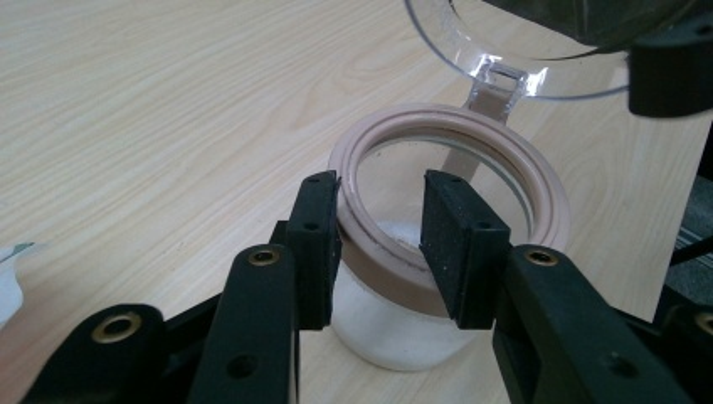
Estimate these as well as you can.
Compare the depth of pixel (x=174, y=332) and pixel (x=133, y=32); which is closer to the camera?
Going with pixel (x=174, y=332).
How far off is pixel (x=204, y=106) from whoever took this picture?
About 27 centimetres.
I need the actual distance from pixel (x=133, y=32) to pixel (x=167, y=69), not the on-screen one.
My estimate is 7 centimetres.
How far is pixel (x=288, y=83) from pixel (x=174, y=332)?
roughly 26 centimetres
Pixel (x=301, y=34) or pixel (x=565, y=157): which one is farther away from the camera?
I'd go with pixel (x=301, y=34).
